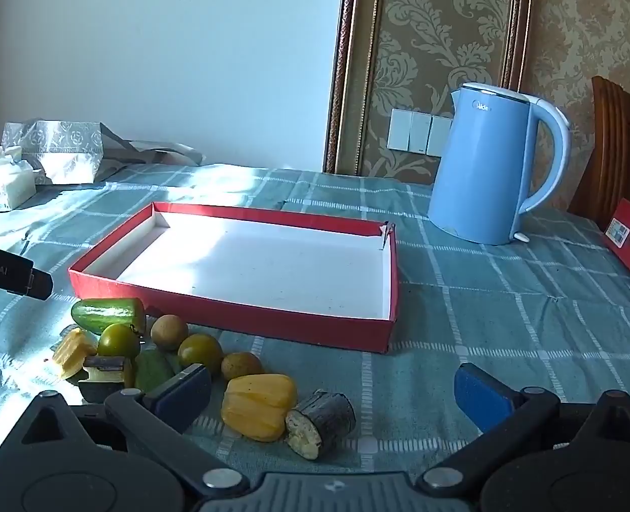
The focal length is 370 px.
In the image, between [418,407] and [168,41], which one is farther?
[168,41]

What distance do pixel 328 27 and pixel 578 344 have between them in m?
0.743

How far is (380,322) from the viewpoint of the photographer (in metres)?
0.288

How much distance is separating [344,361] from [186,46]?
0.803 meters

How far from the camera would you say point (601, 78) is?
0.659m

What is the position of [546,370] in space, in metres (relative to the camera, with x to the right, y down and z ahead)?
(0.215, 0.104, 0.291)

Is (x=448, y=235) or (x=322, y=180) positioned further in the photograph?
(x=322, y=180)

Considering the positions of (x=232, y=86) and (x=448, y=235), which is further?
(x=232, y=86)

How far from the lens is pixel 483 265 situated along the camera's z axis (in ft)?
1.509

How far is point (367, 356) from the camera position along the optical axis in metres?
0.301

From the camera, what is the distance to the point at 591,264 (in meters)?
0.498

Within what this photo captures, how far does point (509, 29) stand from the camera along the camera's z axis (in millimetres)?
633

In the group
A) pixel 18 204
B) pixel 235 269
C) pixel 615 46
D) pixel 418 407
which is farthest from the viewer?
pixel 615 46

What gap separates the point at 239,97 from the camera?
788 mm

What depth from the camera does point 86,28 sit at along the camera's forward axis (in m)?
0.730

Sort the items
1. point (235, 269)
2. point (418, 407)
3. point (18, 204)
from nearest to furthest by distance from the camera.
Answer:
1. point (418, 407)
2. point (235, 269)
3. point (18, 204)

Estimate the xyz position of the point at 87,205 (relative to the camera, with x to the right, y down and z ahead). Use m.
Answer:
(-0.380, -0.089, 0.545)

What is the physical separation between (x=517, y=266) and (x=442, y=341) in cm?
22.7

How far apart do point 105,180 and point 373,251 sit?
0.527 metres

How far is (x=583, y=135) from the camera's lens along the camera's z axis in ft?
2.474

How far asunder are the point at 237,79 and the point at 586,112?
0.861 meters

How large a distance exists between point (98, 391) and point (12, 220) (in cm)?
47.7

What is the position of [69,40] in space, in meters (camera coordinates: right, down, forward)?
(-0.678, -0.601, 0.743)
